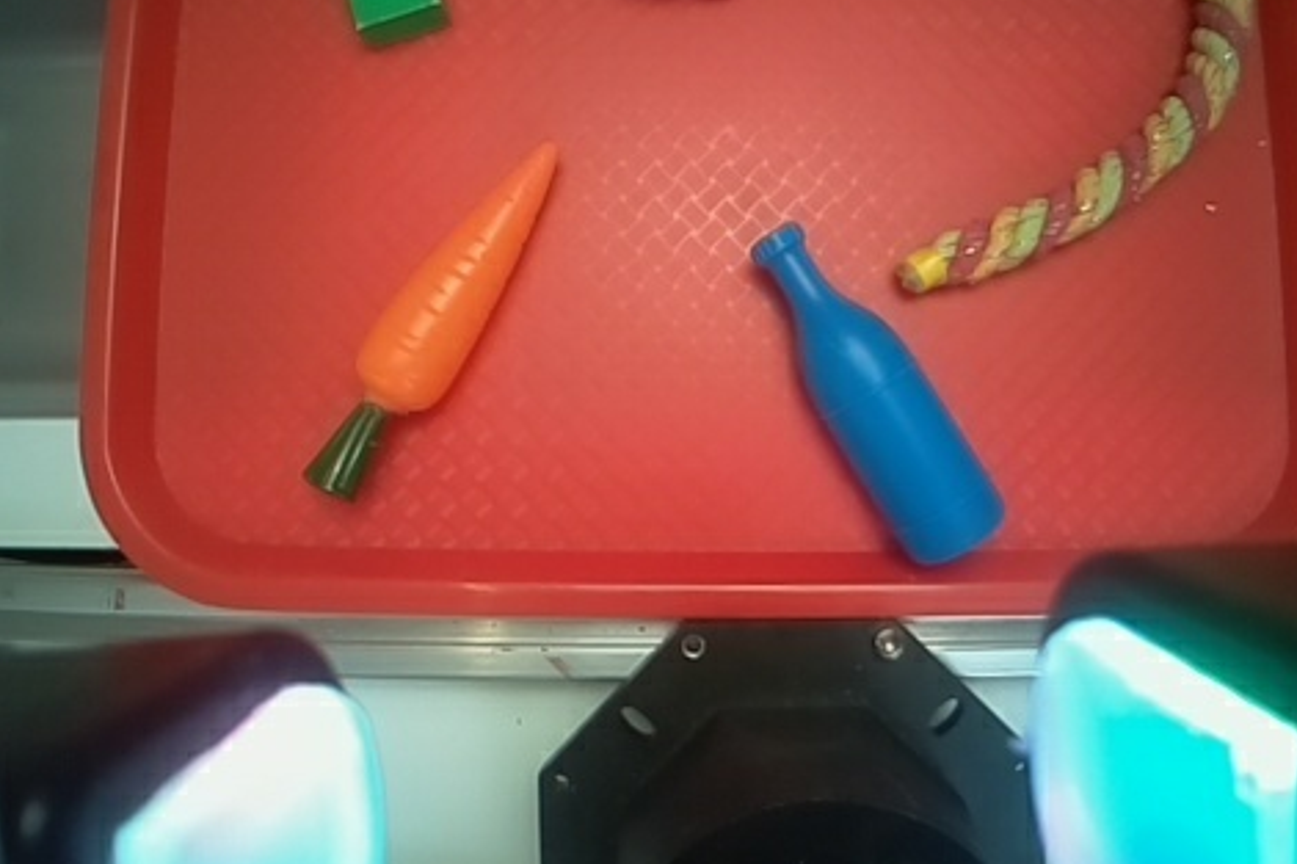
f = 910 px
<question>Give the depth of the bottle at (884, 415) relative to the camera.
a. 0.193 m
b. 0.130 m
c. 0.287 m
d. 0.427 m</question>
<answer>c</answer>
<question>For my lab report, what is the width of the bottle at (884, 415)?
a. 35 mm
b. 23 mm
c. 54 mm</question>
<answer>a</answer>
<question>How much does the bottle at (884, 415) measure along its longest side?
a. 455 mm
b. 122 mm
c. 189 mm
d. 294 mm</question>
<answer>b</answer>
